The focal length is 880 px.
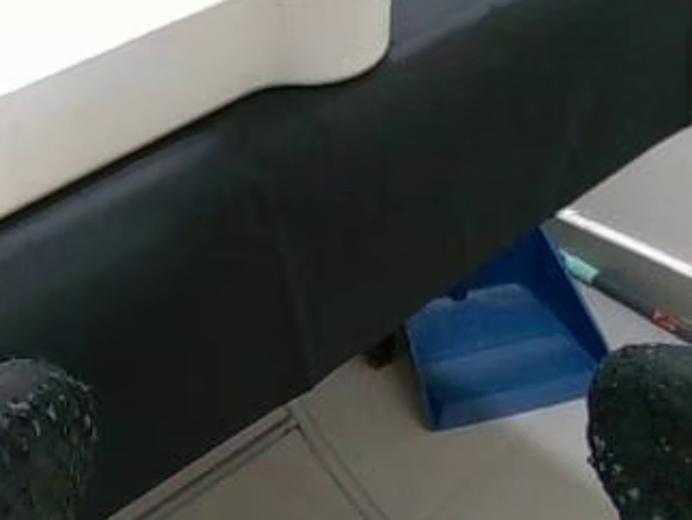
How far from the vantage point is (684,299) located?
1.260 meters

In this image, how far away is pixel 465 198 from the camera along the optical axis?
1.157 ft

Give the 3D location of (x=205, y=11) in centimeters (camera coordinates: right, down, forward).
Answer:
(-4.4, -7.6, 26.9)

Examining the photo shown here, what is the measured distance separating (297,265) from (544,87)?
13.3 centimetres

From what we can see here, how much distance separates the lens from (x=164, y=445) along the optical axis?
0.961 ft

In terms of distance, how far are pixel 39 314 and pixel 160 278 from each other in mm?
40

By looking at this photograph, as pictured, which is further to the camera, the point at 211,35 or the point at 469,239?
the point at 469,239

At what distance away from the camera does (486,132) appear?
0.348 m

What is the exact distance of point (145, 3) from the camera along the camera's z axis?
279 mm

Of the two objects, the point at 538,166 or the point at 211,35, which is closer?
the point at 211,35

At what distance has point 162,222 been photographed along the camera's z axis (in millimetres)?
270

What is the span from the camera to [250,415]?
316 millimetres

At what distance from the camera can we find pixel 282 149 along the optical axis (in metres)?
0.288

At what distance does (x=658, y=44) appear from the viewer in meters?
0.407

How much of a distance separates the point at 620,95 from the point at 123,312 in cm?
24.7

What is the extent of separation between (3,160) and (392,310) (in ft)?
0.534

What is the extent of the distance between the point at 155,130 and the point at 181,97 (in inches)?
0.51

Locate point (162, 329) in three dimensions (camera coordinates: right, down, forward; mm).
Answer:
(-60, 23, 279)

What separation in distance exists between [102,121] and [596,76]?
220mm

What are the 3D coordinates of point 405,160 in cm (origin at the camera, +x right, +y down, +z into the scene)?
(2.1, -3.6, 32.4)
